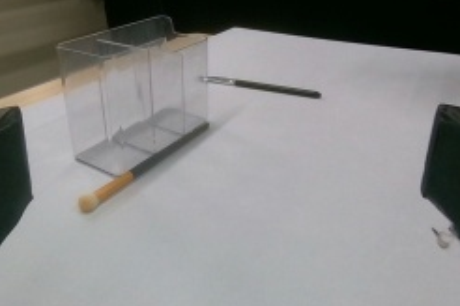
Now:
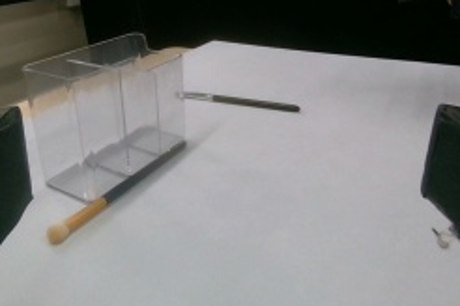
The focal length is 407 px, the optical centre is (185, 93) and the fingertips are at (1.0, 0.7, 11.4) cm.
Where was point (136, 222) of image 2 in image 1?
[160, 196]
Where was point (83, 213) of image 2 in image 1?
[111, 185]
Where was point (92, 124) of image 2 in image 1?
[121, 102]
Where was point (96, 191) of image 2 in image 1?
[123, 166]
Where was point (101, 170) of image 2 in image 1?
[128, 147]
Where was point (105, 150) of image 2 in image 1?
[133, 127]
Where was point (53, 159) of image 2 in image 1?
[82, 135]
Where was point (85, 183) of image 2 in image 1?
[112, 158]
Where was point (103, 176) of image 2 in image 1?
[130, 152]
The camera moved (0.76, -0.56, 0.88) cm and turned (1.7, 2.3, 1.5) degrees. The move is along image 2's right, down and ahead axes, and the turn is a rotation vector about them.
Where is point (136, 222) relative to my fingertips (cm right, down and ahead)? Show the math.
In image 1: (160, 196)
Lens distortion: small
Without the rotation = (160, 196) rotated by (-1.7, -2.3, -1.5) degrees = (146, 210)
Shift in y = 210 - 222 = -12 px
Pixels from centre = 210 - 93 = 117 px
Depth = (focal length * move down - pixels from centre * move ahead) / shift = (407 * (-0.56) - 117 * 0.88) / (-12) = (-227.92 - 102.96) / (-12) = -330.88 / (-12) = 27.6 cm
Right of the camera = (x - centre x) * depth / focal length = (136 - 185) * 27.6 / 407 = -3.3 cm
Down from the camera = (y - centre y) * depth / focal length = (222 - 93) * 27.6 / 407 = 8.7 cm
From the fingertips = (right, down, depth) - fingertips = (-3.3, 8.7, 27.6) - (1.0, 0.7, 11.4) = (-4.3, 8.0, 16.2) cm
If I closed now, would that point be between the fingertips? no
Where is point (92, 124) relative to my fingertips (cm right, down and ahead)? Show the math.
In image 1: (121, 102)
Lens distortion: small, but the parallax is too slight for a reliable depth
Estimated depth ≈ 28.9 cm
Right of the camera = (x - centre x) * depth / focal length = (92 - 185) * 28.9 / 407 = -6.6 cm
Down from the camera = (y - centre y) * depth / focal length = (124 - 93) * 28.9 / 407 = 2.2 cm
From the fingertips = (right, down, depth) - fingertips = (-6.6, 2.2, 28.9) - (1.0, 0.7, 11.4) = (-7.6, 1.5, 17.5) cm
If I closed now, would that point be between the fingertips? no
